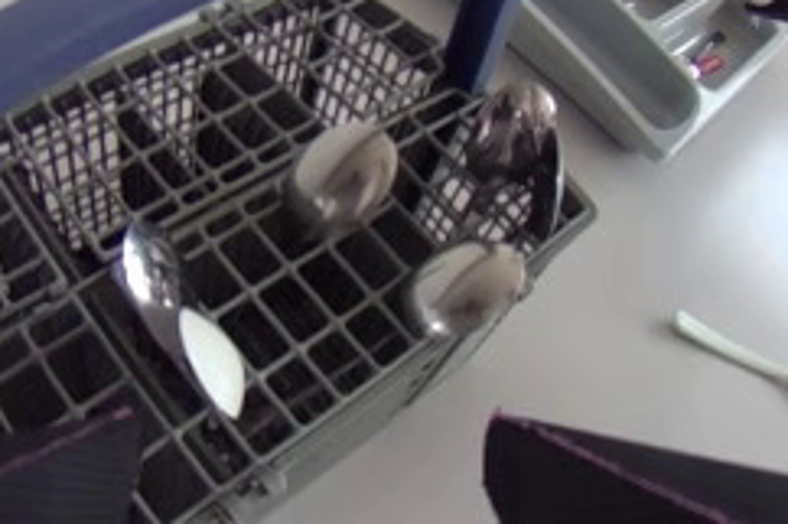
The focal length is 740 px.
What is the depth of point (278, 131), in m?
0.238
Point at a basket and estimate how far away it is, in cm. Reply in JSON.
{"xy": [167, 135], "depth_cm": 23.5}
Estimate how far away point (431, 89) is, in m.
0.265
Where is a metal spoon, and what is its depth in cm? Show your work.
Location: (464, 288)
Edge pixels: (421, 330), (506, 245)
Size in the image = √((506 - 421)² + (330 - 245)²) = 120 px
Physical size ≈ 3.5 cm
Depth = focal length × physical size / size in the image = 740 × 3.5 / 120 = 21.6 cm
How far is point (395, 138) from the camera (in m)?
0.255
